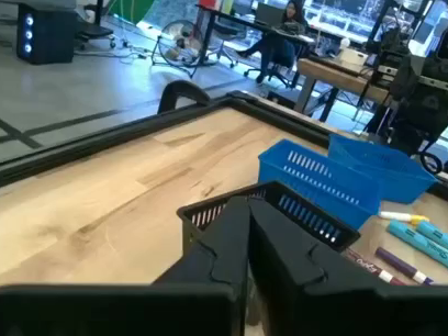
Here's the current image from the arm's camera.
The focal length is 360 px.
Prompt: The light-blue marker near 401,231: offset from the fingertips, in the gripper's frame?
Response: right by 0.239 metres, down by 0.207 metres, forward by 0.318 metres

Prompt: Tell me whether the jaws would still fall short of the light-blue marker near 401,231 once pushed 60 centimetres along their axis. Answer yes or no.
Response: no

